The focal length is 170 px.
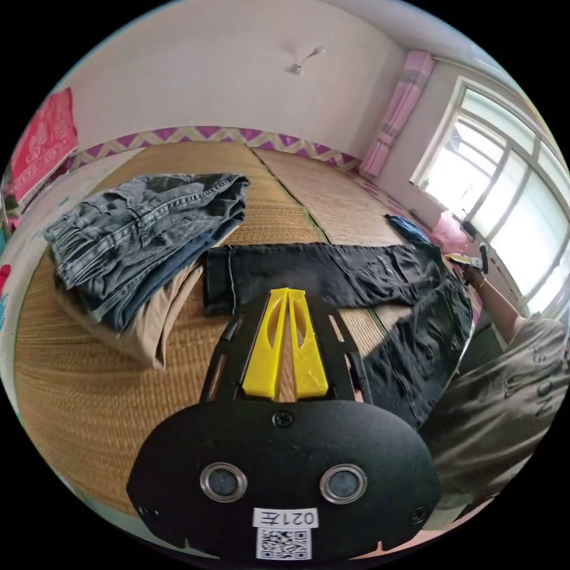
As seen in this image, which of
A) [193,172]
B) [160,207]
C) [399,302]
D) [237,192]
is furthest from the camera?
[193,172]

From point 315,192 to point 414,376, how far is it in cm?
99.8

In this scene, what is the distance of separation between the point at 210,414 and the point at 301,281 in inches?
15.03

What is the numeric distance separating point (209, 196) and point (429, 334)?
0.743 metres

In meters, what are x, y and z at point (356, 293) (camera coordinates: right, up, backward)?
(0.197, -0.024, -0.449)

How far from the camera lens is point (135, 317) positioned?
210mm

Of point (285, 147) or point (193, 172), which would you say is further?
point (285, 147)

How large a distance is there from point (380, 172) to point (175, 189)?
2675mm

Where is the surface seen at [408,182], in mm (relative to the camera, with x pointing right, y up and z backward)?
(1571, 1322, -1606)

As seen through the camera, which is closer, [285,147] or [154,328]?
[154,328]

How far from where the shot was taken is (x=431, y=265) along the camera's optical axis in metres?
0.714

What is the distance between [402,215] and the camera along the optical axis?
1.382m

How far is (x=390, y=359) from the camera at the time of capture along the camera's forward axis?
0.337 metres

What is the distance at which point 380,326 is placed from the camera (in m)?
0.408

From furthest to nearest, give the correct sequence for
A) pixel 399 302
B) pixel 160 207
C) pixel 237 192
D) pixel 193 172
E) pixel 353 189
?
1. pixel 353 189
2. pixel 193 172
3. pixel 399 302
4. pixel 237 192
5. pixel 160 207

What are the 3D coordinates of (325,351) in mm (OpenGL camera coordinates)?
(19, -31, -76)

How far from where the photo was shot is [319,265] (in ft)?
1.555

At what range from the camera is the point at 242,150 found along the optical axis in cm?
125.5

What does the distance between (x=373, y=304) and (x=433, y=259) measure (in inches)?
29.53

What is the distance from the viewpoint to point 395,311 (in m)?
0.461

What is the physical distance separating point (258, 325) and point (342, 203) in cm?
107.8

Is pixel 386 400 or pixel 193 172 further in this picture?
pixel 193 172

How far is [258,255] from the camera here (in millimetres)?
425
